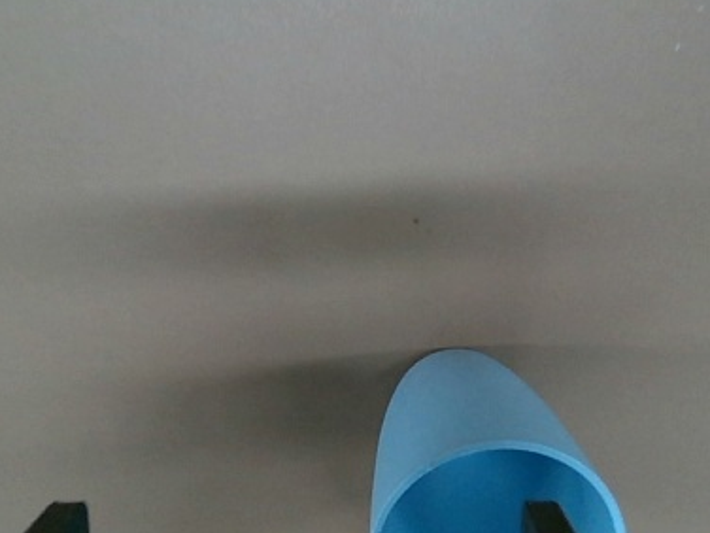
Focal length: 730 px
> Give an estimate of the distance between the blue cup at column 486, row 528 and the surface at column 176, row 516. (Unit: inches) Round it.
They're about 6 inches apart.
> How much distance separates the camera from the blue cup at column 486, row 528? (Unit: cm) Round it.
Roughly 28 centimeters from the viewpoint.
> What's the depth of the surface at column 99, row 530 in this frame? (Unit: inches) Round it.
13 inches from the camera.
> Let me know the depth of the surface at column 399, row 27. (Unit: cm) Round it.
28 centimeters or so.
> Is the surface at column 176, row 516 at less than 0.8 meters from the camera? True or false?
true
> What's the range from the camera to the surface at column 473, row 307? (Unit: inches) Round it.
Approximately 12 inches.
